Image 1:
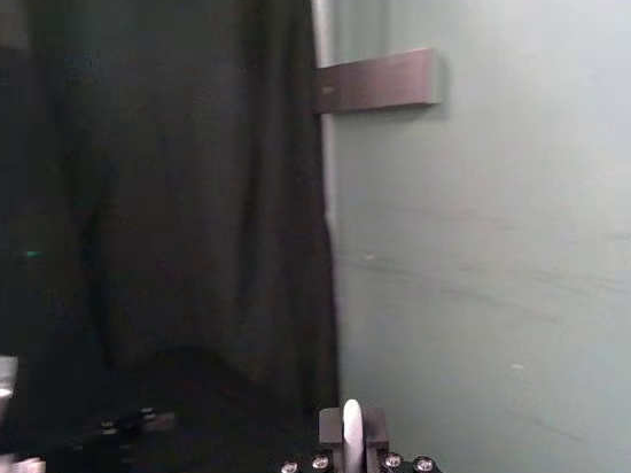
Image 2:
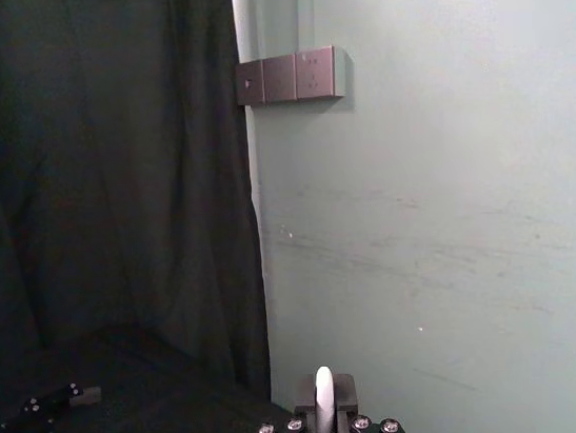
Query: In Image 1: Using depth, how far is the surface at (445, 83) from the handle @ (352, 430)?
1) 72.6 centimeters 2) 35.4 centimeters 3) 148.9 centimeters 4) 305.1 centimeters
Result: 1
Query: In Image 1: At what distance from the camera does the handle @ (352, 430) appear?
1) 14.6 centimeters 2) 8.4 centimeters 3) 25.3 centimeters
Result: 1
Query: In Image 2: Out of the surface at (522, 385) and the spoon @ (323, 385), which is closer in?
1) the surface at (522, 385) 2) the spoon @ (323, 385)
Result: 2
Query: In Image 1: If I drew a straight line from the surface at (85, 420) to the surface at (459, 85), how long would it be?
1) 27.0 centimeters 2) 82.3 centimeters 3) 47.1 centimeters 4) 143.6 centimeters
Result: 2
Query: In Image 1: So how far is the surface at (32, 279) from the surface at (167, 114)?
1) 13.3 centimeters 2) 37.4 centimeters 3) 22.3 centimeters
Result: 2
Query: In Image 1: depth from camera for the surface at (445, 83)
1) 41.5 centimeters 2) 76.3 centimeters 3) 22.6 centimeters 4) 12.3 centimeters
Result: 2
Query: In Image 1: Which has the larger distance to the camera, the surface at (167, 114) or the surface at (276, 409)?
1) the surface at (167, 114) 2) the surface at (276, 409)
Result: 1
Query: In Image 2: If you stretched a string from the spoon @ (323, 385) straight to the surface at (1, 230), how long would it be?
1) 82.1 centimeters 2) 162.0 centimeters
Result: 1
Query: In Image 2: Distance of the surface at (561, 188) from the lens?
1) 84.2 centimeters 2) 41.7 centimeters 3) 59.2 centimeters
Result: 3
